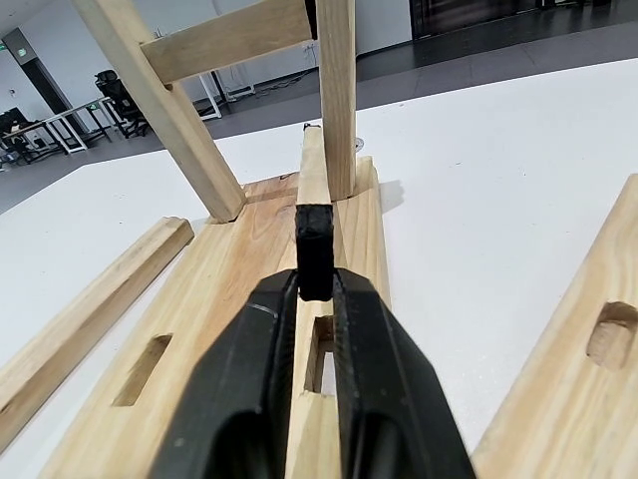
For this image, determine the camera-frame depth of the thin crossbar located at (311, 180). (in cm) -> 12.3 centimetres
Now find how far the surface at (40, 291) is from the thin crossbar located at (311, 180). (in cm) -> 31.9 centimetres
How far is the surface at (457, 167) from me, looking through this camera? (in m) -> 0.245 metres
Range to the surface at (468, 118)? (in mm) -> 311 millimetres
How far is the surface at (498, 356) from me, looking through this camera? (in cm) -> 12.4 centimetres
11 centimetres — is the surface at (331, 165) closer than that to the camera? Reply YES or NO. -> NO
